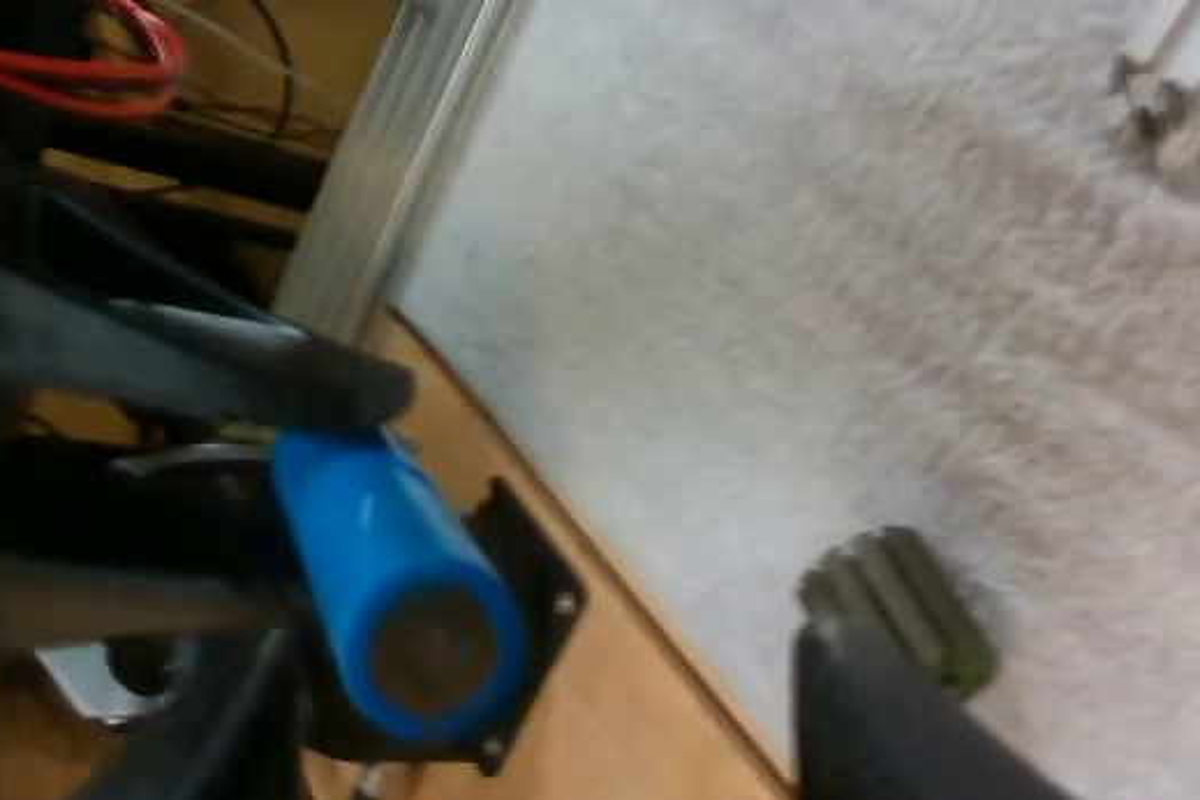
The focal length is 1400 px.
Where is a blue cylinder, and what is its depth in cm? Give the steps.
Position in the image: (421, 620)
Edge pixels: (318, 605), (477, 549)
Size in pixels = √((477 - 318)² + (605 - 549)²) = 169 px
True size ≈ 1.8 cm
Distance from the camera = focal length · true size / size in pixels = 1400 · 1.8 / 169 = 14.9 cm
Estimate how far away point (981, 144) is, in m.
0.420
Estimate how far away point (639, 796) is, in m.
0.489
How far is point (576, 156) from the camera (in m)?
0.582
